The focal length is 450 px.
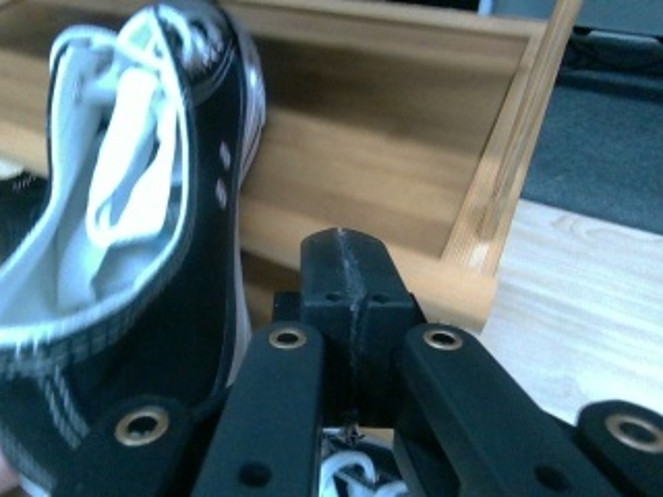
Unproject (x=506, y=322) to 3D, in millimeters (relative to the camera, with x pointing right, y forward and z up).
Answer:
(138, 370, -59)

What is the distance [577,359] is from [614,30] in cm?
152.9

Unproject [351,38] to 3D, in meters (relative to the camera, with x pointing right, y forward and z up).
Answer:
(0.012, 0.299, 0.139)

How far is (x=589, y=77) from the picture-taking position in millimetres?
1644

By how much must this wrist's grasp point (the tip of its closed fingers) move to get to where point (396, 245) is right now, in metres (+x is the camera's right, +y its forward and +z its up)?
(0.027, 0.071, 0.010)

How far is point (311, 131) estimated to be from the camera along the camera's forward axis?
0.776 ft

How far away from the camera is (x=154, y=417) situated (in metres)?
0.058

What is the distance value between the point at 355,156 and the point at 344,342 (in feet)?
0.497

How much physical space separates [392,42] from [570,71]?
167.7 centimetres

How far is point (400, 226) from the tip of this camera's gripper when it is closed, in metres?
0.085

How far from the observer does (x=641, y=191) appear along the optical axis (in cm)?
128.4

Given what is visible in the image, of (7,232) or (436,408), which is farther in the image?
(7,232)

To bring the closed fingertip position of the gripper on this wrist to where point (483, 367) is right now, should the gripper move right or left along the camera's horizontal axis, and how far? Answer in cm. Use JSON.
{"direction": "right", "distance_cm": 2.3}

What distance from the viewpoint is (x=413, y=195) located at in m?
0.203

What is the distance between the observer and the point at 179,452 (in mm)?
53

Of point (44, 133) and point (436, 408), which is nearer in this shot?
point (436, 408)

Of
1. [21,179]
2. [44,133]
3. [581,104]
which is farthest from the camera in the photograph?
[581,104]

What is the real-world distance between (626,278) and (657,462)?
0.398 meters

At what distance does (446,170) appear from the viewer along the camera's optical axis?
0.212 meters

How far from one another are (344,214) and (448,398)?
140 mm

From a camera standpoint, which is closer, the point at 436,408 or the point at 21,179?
the point at 436,408

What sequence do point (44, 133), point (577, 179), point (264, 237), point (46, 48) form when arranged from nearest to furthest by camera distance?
point (264, 237), point (44, 133), point (46, 48), point (577, 179)

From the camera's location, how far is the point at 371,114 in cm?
24.4

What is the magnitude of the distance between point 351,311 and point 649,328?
0.373 metres

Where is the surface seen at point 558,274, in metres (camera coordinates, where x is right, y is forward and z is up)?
(0.192, 0.400, -0.022)

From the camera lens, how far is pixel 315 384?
0.065 metres

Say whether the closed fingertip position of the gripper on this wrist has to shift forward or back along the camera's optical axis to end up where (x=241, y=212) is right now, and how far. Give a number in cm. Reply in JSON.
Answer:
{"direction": "forward", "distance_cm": 8.3}
